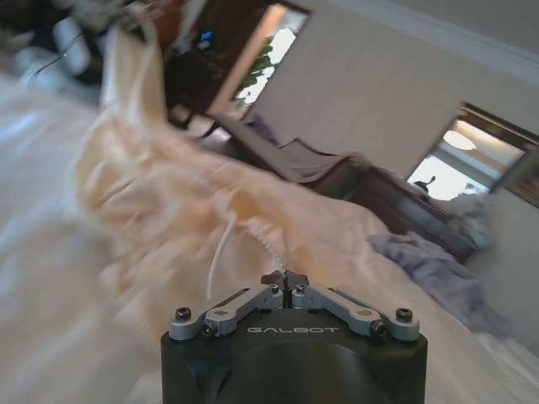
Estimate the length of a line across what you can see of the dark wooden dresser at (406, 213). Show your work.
Actual size ≈ 111.8 cm
Edges: (360, 182), (469, 256)
Size in pixels = √((469 − 360)² + (256 − 182)²) = 132 px
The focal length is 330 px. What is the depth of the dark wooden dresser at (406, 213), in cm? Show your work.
Distance from the camera = focal length × actual size / size in pixels = 330 × 111.8 / 132 = 279.5 cm
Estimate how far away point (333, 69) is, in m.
4.098
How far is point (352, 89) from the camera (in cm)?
392.9
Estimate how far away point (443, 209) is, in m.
2.904
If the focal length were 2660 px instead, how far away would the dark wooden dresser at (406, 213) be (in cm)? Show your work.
Distance from the camera = focal length × actual size / size in pixels = 2660 × 111.8 / 132 = 2252.9 cm
